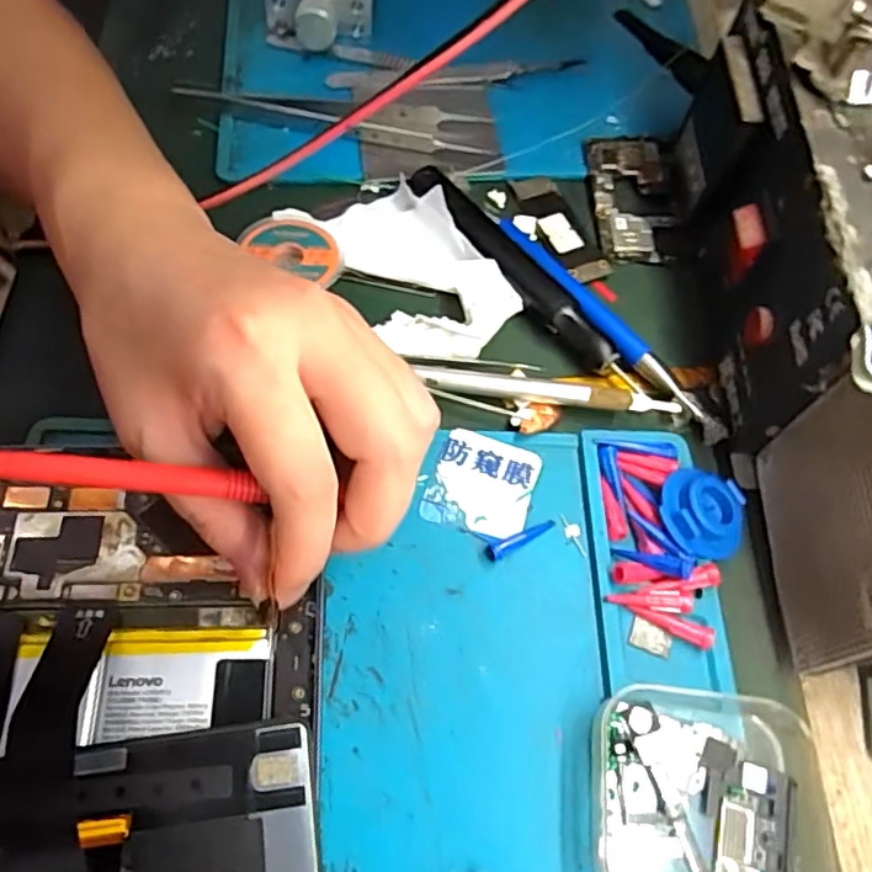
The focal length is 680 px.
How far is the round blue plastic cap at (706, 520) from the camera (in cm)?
23.9
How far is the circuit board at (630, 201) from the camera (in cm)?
31.1
